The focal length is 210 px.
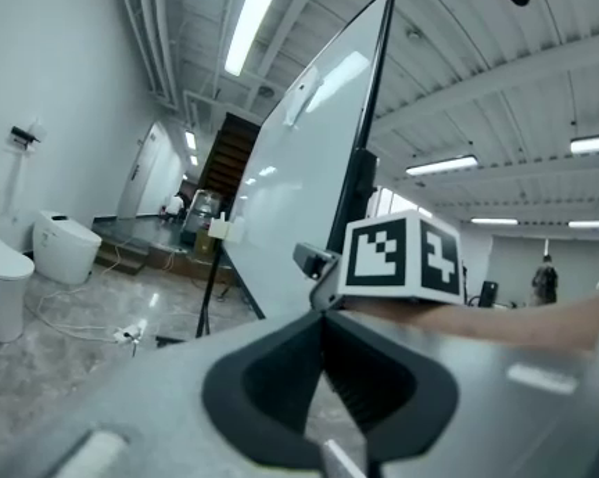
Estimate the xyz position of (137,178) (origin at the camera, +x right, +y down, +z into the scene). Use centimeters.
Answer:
(-305.1, -104.6, 330.0)

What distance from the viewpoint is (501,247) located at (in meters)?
4.089

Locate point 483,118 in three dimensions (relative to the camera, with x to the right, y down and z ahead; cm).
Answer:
(203.5, -127.7, 157.5)

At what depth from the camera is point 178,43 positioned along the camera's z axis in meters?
1.593

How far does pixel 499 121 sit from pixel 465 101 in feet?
2.112

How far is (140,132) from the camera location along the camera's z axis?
2.714 meters

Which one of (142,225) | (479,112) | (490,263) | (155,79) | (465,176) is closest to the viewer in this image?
(479,112)

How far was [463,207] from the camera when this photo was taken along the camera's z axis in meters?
4.084

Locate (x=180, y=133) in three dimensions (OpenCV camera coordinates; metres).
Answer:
(-2.777, -2.338, 4.098)

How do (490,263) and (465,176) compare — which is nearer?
(465,176)

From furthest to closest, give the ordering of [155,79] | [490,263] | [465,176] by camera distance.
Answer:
1. [490,263]
2. [465,176]
3. [155,79]

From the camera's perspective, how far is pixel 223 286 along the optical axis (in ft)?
9.407

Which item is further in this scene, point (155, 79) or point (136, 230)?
point (136, 230)

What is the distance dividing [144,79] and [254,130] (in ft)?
6.358

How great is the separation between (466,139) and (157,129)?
5.131 m

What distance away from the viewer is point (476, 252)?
450.7 centimetres

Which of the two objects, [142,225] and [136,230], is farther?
[142,225]

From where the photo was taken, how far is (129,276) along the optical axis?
79.34 inches

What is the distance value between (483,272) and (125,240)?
7.396m

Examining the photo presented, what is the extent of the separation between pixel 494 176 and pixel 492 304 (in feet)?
12.844

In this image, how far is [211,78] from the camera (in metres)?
2.303

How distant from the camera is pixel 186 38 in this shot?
1576 millimetres

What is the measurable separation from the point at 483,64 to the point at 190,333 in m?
3.315
